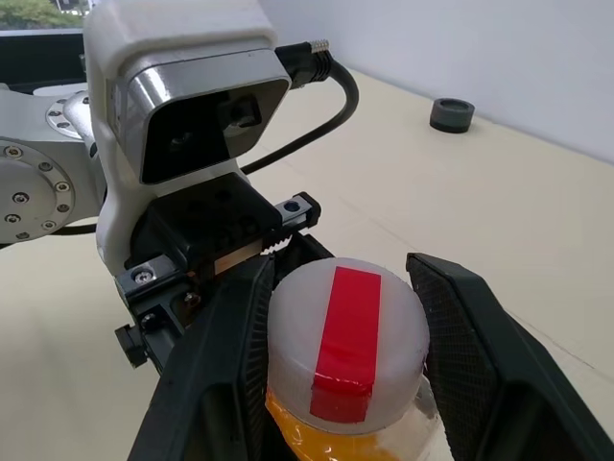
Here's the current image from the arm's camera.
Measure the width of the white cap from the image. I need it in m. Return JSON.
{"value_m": 0.034}
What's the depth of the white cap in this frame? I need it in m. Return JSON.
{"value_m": 0.081}
